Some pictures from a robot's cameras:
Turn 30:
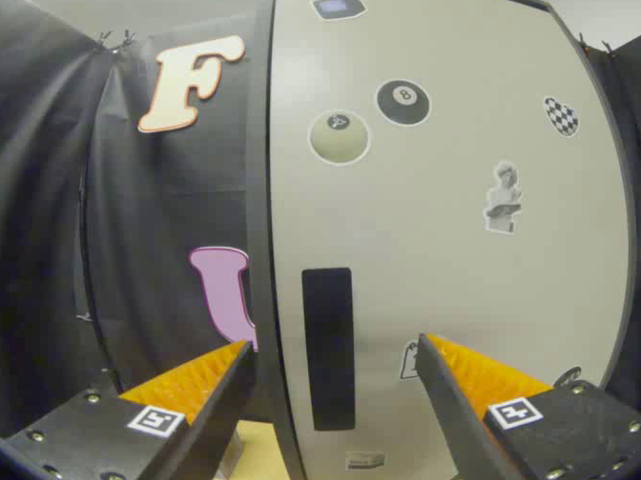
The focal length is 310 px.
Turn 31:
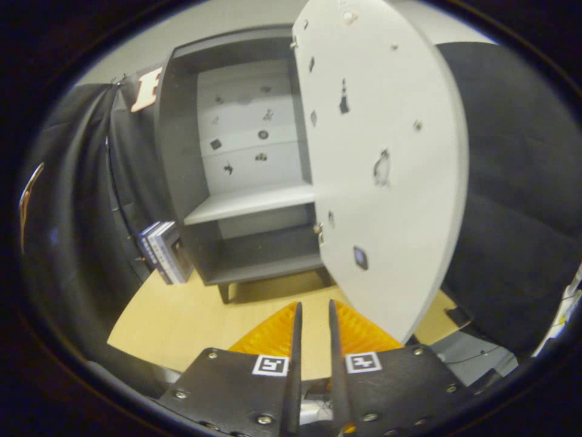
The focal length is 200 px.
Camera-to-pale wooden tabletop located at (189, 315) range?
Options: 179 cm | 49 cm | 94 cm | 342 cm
49 cm
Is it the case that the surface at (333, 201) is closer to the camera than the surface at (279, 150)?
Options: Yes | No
Yes
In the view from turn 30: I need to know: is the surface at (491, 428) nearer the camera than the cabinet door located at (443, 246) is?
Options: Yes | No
Yes
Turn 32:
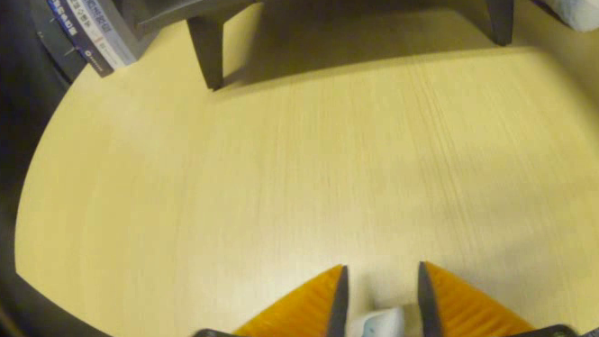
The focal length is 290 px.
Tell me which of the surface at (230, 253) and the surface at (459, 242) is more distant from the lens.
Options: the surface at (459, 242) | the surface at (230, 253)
the surface at (230, 253)
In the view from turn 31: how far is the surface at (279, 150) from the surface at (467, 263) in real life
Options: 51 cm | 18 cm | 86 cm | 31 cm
86 cm
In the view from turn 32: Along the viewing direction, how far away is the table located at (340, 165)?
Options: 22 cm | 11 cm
22 cm
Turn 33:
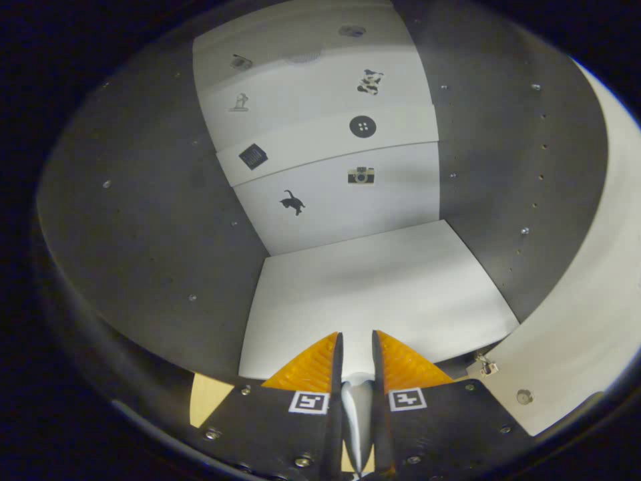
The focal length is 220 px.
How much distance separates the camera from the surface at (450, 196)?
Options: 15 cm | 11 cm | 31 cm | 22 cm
31 cm
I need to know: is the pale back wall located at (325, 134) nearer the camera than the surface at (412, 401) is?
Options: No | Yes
No
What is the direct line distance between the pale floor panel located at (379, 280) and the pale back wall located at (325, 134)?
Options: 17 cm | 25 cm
25 cm
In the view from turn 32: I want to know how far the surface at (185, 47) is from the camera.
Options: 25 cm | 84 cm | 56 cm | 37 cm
37 cm
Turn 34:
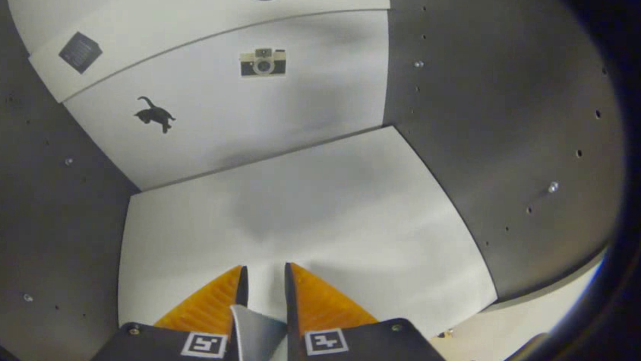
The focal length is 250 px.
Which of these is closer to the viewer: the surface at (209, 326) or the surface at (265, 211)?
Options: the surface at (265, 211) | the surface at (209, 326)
the surface at (209, 326)
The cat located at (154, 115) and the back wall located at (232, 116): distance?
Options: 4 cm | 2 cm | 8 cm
8 cm
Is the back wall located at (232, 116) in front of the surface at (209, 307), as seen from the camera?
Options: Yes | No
No
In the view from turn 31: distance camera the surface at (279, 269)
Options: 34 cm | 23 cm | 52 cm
52 cm
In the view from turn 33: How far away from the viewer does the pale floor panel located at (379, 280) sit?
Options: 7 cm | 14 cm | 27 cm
27 cm
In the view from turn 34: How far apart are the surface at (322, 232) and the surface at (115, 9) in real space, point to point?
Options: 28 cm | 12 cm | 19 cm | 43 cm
28 cm
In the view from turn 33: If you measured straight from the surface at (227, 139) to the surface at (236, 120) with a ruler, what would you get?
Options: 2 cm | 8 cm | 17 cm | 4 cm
4 cm
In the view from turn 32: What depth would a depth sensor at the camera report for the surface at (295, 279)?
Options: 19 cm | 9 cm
19 cm
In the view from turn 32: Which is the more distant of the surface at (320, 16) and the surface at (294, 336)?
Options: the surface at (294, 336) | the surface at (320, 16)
the surface at (320, 16)
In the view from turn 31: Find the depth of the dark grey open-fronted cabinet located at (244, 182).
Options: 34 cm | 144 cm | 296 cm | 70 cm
70 cm
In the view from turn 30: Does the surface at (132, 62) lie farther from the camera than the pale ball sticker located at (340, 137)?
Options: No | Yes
Yes
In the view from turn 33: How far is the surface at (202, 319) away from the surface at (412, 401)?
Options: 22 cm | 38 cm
22 cm
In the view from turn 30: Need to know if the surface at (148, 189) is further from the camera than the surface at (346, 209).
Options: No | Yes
Yes
